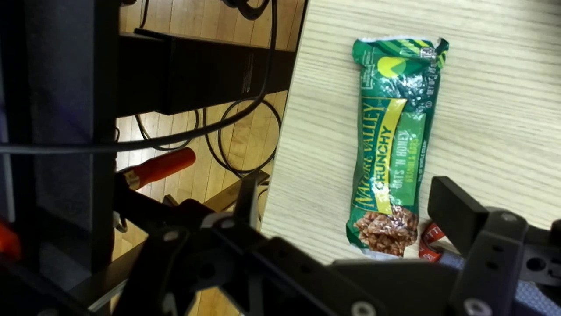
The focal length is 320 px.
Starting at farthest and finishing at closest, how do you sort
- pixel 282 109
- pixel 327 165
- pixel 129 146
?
pixel 282 109 → pixel 327 165 → pixel 129 146

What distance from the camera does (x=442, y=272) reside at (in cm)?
8.9

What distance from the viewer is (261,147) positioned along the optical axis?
3.472ft

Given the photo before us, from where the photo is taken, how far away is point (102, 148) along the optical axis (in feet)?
0.54

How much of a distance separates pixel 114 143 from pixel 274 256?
0.12m

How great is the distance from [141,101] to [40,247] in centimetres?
15.3

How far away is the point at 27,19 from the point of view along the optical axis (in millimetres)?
152

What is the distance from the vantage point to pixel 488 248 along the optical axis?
0.09 m

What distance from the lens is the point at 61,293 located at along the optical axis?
0.533ft

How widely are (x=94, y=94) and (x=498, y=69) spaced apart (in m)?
0.21

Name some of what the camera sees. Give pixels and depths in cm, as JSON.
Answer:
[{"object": "green granola bar", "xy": [390, 149], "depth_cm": 17.6}]

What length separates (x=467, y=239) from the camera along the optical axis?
0.412 feet

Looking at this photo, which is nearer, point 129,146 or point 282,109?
point 129,146

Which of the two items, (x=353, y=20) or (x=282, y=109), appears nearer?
(x=353, y=20)

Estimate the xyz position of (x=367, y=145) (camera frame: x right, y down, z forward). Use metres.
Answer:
(0.047, -0.005, 0.182)

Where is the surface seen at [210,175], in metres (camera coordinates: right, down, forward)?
(-0.267, 0.078, 1.166)

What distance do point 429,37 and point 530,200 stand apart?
4.29 inches

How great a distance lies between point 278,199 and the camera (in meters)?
0.24
